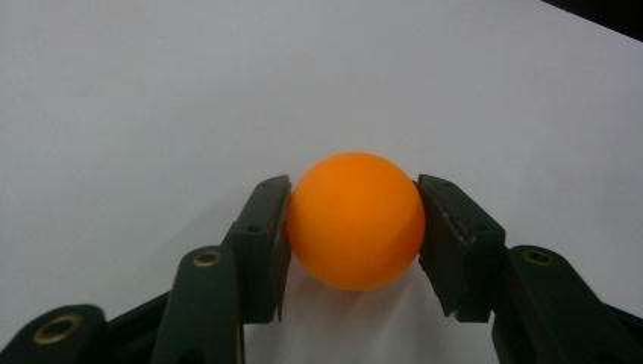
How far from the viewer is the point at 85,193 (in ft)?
0.386

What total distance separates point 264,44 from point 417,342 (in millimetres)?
157

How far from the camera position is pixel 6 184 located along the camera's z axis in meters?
0.116

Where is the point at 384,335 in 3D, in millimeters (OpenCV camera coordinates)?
(20, 49, 105)

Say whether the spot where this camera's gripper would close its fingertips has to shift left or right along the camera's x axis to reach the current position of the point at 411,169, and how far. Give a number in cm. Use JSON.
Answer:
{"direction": "right", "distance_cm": 3.0}

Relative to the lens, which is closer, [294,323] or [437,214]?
[437,214]

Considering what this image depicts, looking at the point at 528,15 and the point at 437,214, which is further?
the point at 528,15

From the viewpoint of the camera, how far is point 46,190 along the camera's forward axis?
4.58 inches

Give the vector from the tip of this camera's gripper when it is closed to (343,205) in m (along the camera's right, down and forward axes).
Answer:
(-0.005, -0.003, -0.043)

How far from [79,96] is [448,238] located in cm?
15.8

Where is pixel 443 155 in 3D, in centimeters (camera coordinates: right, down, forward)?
(5.6, -1.2, 15.1)

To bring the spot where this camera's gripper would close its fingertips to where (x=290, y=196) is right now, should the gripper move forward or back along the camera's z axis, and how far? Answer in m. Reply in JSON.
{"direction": "back", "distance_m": 0.021}

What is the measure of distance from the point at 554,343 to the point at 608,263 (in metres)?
0.117

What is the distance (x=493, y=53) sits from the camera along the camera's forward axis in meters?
0.203

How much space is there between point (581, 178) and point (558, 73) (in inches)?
3.25

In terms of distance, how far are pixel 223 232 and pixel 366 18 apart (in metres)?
0.161

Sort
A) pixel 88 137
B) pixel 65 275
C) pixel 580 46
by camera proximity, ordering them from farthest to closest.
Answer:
pixel 580 46 > pixel 88 137 > pixel 65 275

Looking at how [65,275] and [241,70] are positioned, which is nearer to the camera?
[65,275]

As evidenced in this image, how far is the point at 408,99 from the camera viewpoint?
16.9 centimetres

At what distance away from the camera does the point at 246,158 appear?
0.444ft

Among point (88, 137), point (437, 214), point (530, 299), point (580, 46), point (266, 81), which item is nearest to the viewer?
point (530, 299)

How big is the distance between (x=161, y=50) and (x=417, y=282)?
0.160 meters

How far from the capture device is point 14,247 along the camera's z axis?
0.105 metres

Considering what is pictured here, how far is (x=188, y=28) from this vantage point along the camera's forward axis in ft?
0.578

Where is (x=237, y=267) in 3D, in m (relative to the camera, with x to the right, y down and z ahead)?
(-0.018, 0.018, 0.071)

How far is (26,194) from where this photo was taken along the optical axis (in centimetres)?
11.4

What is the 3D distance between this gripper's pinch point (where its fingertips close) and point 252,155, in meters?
0.048
